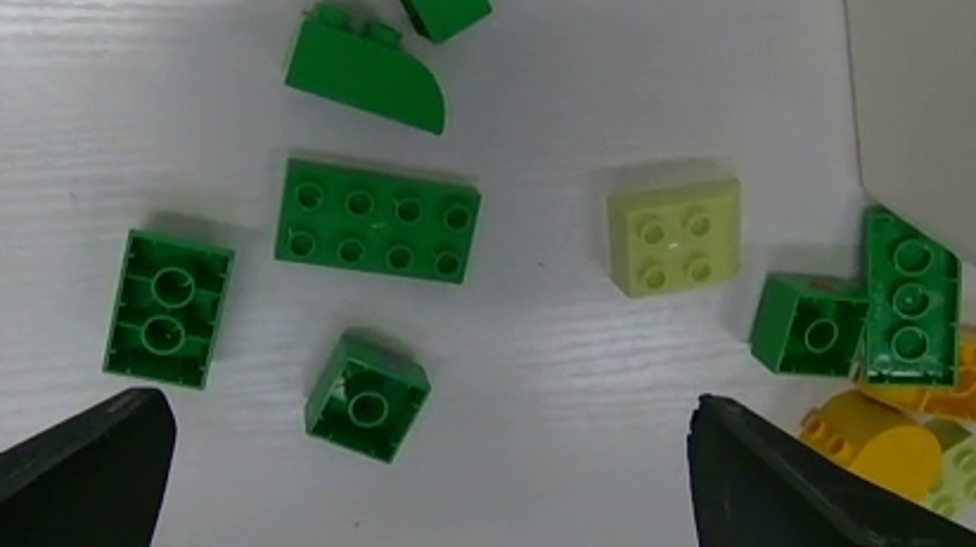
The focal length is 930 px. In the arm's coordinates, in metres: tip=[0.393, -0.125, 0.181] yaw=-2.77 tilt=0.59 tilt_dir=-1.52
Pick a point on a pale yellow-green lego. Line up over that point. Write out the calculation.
Pale yellow-green lego: pixel (676, 240)
Where the gripper would land: (335, 203)
Error right in the image: about 0.110 m
Error up in the image: about -0.014 m
Image right, in the arm's axes = (cos(yaw), sin(yaw)) = (cos(-2.77), sin(-2.77)) = (-0.932, -0.363)
Image up, in the arm's axes = (-sin(yaw), cos(yaw)) = (0.363, -0.932)
Move = error right * image right + error up * image up = 0.110 * (-0.932, -0.363) + (-0.014) * (0.363, -0.932) = (-0.108, -0.027) m
Target = tip + move = (0.393, -0.125) + (-0.108, -0.027) = (0.285, -0.152) m
Distance to move = sqrt((-0.108)^2 + (-0.027)^2) = 0.111 m
Already lined up (within 0.02 m)? 0.111 >= 0.02, so no
